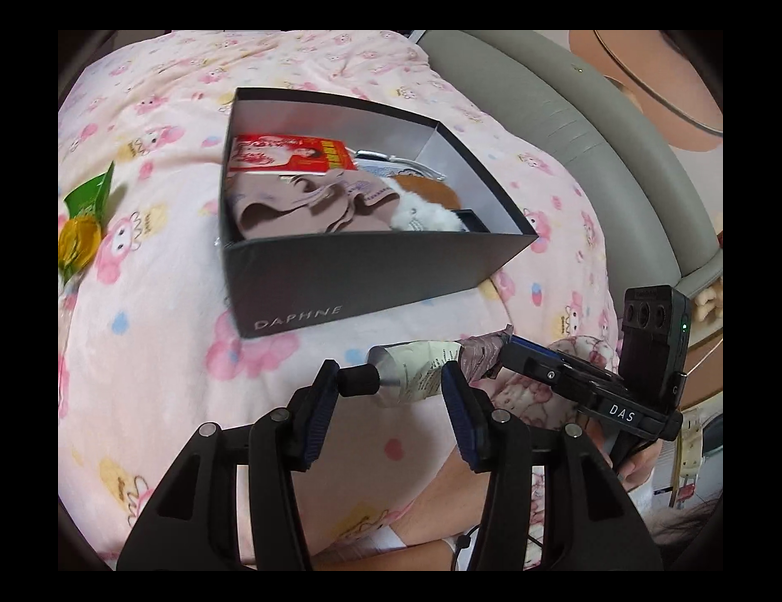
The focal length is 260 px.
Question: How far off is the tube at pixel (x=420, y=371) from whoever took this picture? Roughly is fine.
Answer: approx. 12 cm

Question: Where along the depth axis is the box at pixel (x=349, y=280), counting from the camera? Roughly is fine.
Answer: approx. 17 cm

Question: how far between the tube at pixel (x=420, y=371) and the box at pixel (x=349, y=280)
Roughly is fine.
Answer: approx. 8 cm

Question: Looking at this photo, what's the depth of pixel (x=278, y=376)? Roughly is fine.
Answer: approx. 17 cm

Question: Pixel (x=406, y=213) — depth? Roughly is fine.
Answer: approx. 22 cm

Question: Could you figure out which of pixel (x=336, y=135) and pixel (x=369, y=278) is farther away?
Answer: pixel (x=336, y=135)

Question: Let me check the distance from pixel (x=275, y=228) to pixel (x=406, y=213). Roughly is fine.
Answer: approx. 12 cm

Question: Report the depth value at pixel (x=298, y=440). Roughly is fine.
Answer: approx. 7 cm

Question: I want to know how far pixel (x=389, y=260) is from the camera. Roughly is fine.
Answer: approx. 17 cm

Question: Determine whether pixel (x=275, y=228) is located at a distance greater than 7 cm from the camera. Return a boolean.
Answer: true

